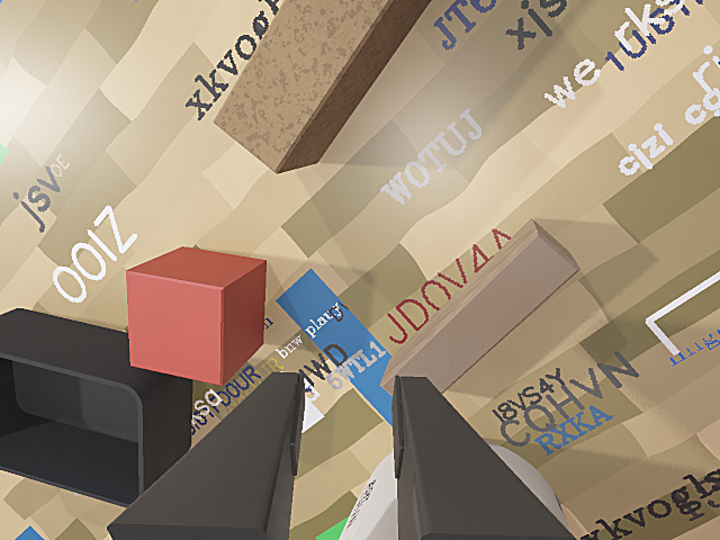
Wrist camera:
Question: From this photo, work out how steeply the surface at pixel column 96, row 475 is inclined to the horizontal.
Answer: 90 deg

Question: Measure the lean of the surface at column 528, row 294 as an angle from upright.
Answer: 90 deg

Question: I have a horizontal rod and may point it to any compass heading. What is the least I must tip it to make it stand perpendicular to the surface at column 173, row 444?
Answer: 0 deg

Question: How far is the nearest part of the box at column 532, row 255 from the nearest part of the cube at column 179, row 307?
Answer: 49 millimetres

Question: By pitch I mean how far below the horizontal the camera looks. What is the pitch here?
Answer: 69 deg

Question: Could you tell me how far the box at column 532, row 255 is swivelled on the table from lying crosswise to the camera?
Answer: 50 deg

